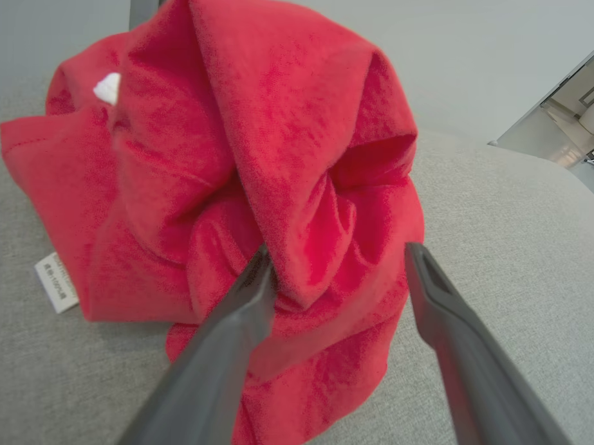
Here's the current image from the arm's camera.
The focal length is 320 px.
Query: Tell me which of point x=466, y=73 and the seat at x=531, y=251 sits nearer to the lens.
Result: The seat at x=531, y=251
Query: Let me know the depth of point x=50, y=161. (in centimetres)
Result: Approx. 12.6 centimetres
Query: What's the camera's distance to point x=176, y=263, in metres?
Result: Approx. 0.110 metres
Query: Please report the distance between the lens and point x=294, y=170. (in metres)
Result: Approx. 0.087 metres
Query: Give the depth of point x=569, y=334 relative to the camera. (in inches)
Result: Approx. 10.5 inches
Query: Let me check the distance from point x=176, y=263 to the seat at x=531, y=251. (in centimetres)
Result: Approx. 37.7 centimetres
